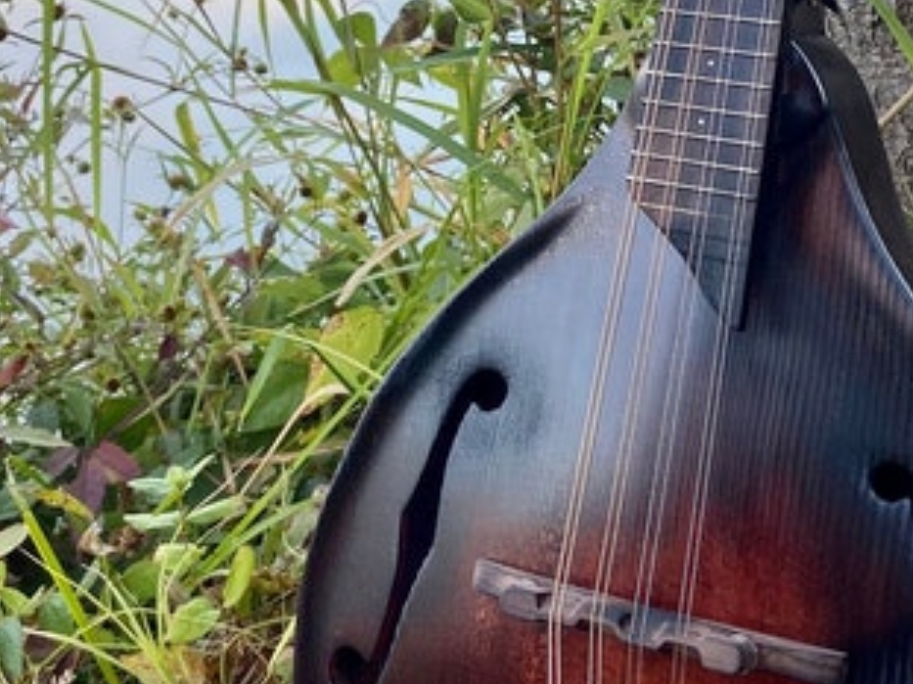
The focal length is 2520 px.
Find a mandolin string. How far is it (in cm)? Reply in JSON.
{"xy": [594, 650], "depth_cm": 75.7}
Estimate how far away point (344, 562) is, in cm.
80.5
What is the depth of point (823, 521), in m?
0.731
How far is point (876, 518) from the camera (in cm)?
72.4
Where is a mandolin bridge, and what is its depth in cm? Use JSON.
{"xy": [656, 626], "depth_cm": 74.6}
